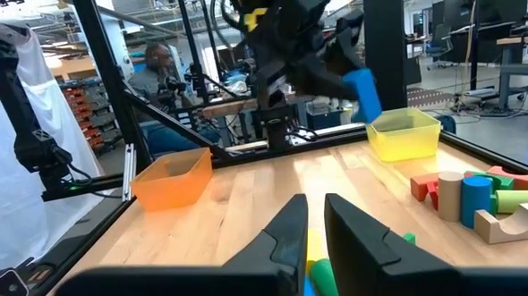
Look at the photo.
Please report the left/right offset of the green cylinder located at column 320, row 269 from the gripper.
2.6 centimetres to the right
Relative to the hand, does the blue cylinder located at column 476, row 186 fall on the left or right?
right
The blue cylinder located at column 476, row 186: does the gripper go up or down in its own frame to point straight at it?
down
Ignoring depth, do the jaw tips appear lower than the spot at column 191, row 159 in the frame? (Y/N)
Y
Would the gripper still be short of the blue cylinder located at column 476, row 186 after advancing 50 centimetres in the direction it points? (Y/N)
N
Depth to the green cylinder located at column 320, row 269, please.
30.4 centimetres
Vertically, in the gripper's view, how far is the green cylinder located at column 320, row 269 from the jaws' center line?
15.7 centimetres down
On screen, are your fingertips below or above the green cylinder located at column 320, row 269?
above
